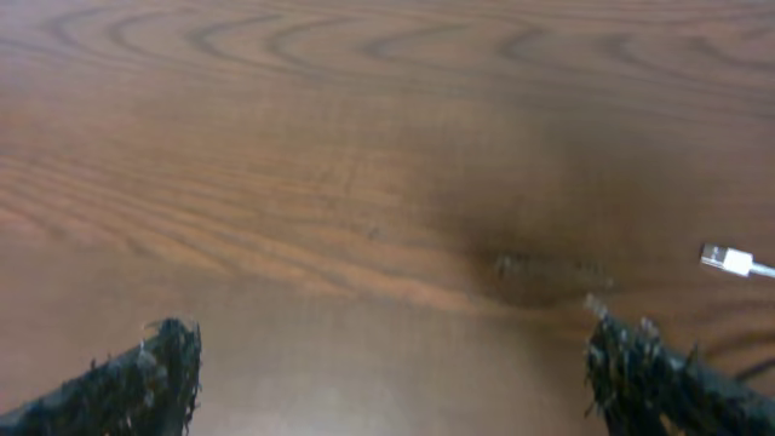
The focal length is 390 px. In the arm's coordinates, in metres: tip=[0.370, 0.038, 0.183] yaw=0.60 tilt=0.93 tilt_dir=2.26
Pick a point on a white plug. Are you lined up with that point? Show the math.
White plug: pixel (724, 257)
Where the gripper would land, going straight down: (417, 404)
Error right in the picture ≈ 0.221 m
Error up in the picture ≈ 0.094 m
Picture right, in the arm's axes = (cos(yaw), sin(yaw)) = (cos(0.60), sin(0.60)) = (0.825, 0.565)
Picture up, in the arm's axes = (-sin(yaw), cos(yaw)) = (-0.565, 0.825)
Move = error right * picture right + error up * picture up = 0.221 * (0.825, 0.565) + 0.094 * (-0.565, 0.825) = (0.129, 0.202) m
Goal = tip + move = (0.370, 0.038) + (0.129, 0.202) = (0.499, 0.240) m
Distance to move = sqrt(0.129^2 + 0.202^2) = 0.240 m
Lined up (within 0.02 m)? 0.240 >= 0.02, so no
